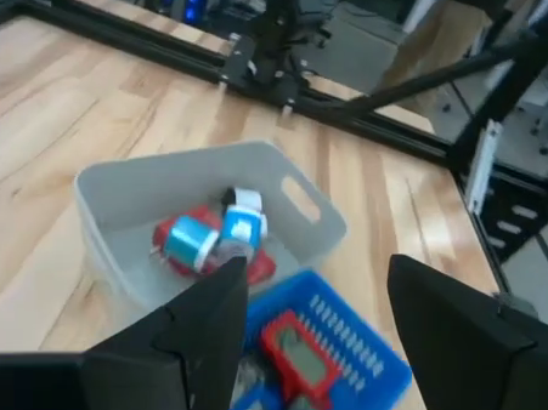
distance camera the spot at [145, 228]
About 14.7 in from the camera.
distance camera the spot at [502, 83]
About 23.0 in from the camera.
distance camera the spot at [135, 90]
About 21.4 in from the camera.
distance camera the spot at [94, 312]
About 12.0 in from the camera.
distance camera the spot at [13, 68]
About 19.3 in from the camera.
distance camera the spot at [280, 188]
About 15.9 in from the camera.
